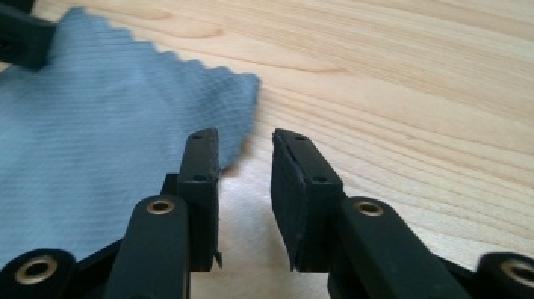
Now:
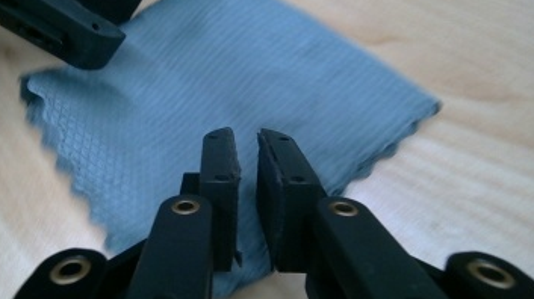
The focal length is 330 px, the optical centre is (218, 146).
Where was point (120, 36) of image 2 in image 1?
moved
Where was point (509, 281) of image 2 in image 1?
on the gripper
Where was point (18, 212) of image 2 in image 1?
out of view
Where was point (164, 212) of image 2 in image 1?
on the gripper
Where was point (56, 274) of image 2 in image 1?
on the gripper
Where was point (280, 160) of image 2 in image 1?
on the gripper
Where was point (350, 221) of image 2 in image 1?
on the gripper
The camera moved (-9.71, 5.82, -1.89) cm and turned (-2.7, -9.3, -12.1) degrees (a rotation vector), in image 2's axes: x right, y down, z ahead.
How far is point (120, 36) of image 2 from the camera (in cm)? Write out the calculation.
In image 1: it moved, so can't triangulate
Depth ≈ 12.7 cm
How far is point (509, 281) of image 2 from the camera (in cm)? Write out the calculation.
In image 1: it moves with the camera, so can't triangulate
Depth ≈ 5.4 cm
